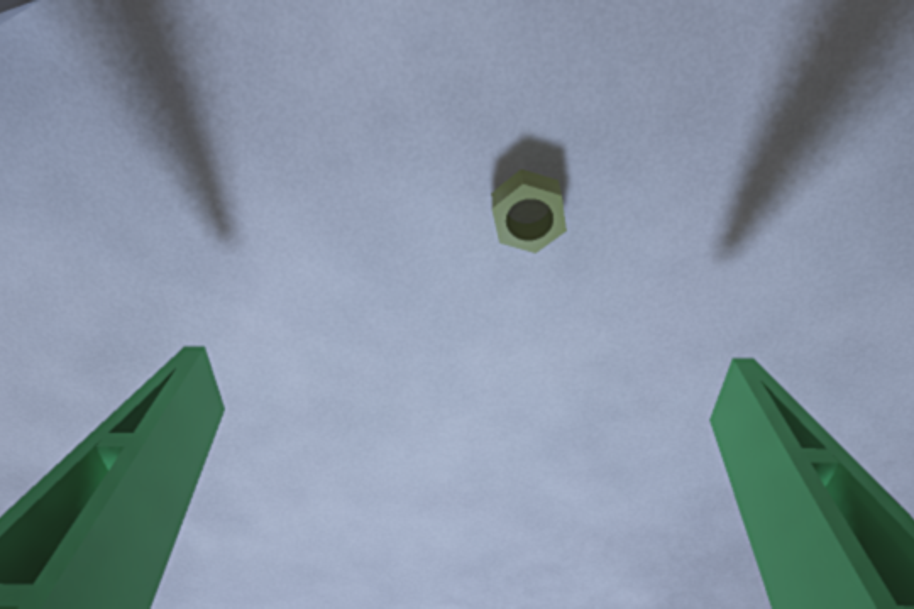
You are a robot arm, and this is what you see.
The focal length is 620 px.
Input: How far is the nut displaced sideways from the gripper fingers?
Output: 1.2 cm right
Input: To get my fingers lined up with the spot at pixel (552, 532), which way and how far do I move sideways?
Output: 2.5 cm right
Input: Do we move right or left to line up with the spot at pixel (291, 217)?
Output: Left
